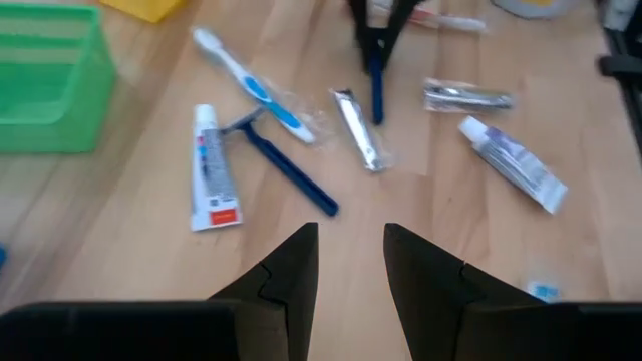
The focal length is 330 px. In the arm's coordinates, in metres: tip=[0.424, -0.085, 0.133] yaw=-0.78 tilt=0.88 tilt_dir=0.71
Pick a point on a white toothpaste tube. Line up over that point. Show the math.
White toothpaste tube: at (503, 151)
Spot straight below the gripper: (320, 308)
Gap right in the picture ≈ 0.150 m
Gap up in the picture ≈ 0.119 m
Picture right, in the arm's axes = (cos(yaw), sin(yaw)) = (cos(-0.78), sin(-0.78)) = (0.711, -0.703)
Picture up, in the arm's axes = (-sin(yaw), cos(yaw)) = (0.703, 0.711)
Move = gap right * picture right + gap up * picture up = 0.150 * (0.711, -0.703) + 0.119 * (0.703, 0.711) = (0.190, -0.021) m
Target = tip + move = (0.424, -0.085) + (0.190, -0.021) = (0.614, -0.106) m
Distance to move = sqrt(0.190^2 + (-0.021)^2) = 0.191 m
Lined up to begin with (within 0.02 m)? 0.191 >= 0.02, so no
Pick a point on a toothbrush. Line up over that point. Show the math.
Toothbrush: at (206, 39)
Spot straight below the gripper: (320, 308)
Gap right in the picture ≈ -0.110 m
Gap up in the picture ≈ 0.229 m
Picture right, in the arm's axes = (cos(yaw), sin(yaw)) = (cos(-0.78), sin(-0.78)) = (0.711, -0.703)
Picture up, in the arm's axes = (-sin(yaw), cos(yaw)) = (0.703, 0.711)
Move = gap right * picture right + gap up * picture up = -0.110 * (0.711, -0.703) + 0.229 * (0.703, 0.711) = (0.083, 0.240) m
Target = tip + move = (0.424, -0.085) + (0.083, 0.240) = (0.507, 0.155) m
Distance to move = sqrt(0.083^2 + 0.240^2) = 0.254 m
Lined up to begin with (within 0.02 m)? 0.254 >= 0.02, so no
